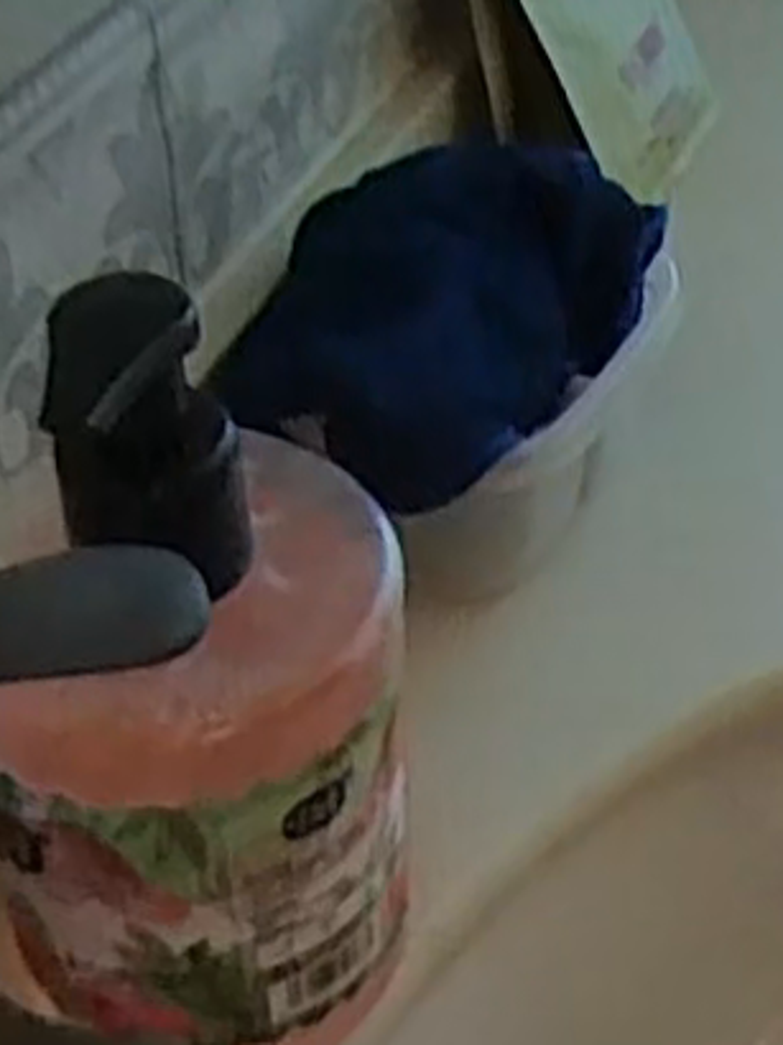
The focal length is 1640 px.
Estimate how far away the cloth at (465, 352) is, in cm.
43.4
